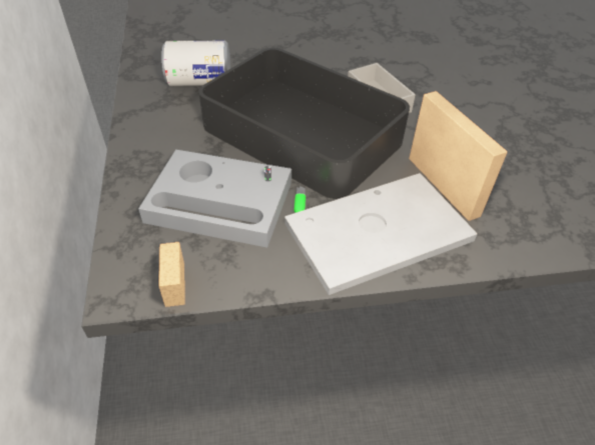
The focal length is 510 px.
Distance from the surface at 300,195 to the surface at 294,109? Roughly 8 inches
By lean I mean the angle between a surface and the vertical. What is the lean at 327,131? Roughly 90°
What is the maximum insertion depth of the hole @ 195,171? Roughly 1 inch
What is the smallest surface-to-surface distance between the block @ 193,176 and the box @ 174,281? Roughly 2 inches
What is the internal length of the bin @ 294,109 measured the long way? Roughly 11 inches
